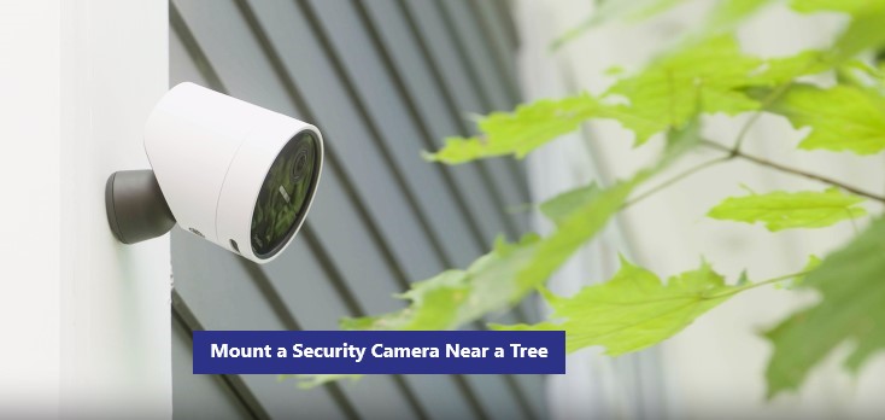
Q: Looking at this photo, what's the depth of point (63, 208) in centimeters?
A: 92.1 cm
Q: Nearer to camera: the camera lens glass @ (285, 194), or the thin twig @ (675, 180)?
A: The thin twig
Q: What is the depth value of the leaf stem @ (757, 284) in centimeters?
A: 76.2 cm
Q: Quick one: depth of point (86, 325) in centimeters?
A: 92.8 cm
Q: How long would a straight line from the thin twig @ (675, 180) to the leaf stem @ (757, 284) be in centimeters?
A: 8.1 cm
